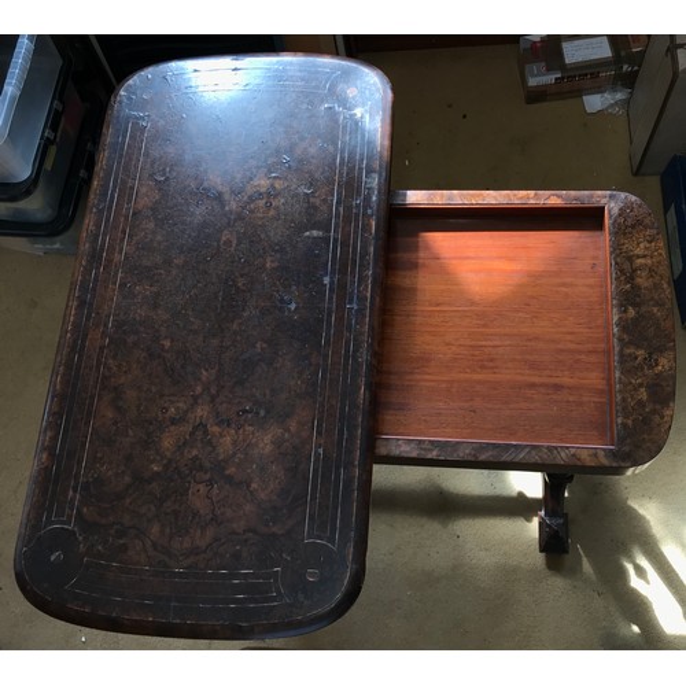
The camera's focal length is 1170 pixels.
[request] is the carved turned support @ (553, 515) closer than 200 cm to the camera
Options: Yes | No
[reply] No
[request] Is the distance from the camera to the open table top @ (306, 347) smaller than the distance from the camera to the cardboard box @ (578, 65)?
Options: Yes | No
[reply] Yes
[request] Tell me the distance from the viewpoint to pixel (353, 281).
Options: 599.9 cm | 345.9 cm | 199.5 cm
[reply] 199.5 cm
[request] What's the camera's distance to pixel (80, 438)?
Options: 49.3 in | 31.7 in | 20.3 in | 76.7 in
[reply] 76.7 in
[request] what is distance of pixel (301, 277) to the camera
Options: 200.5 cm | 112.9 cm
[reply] 200.5 cm
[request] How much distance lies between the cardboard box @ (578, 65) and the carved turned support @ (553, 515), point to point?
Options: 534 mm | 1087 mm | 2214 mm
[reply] 1087 mm
